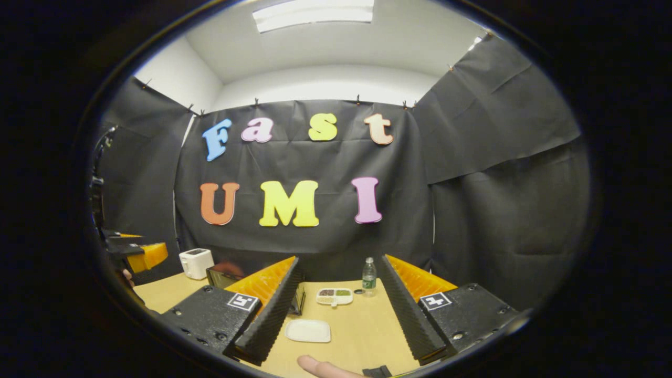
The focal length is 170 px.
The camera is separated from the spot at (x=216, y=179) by 985 millimeters.
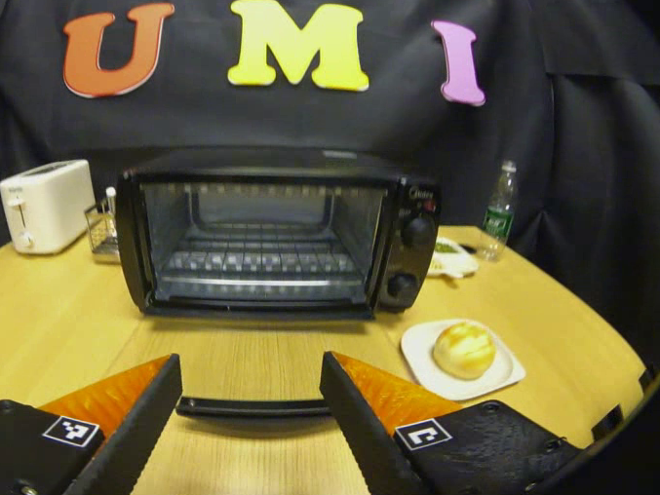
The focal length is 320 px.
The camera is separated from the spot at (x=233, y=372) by 264 millimeters.
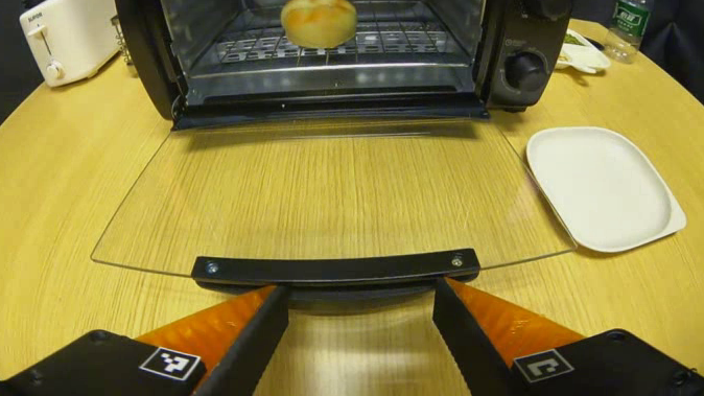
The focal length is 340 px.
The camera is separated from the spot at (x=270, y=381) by 147 millimeters.
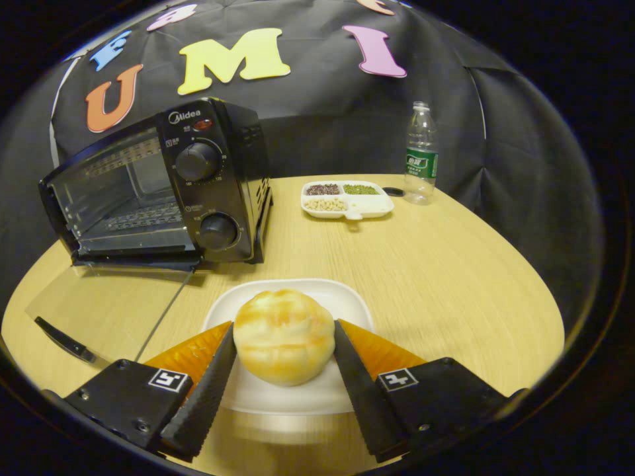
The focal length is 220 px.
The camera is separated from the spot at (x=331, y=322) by 134 millimeters.
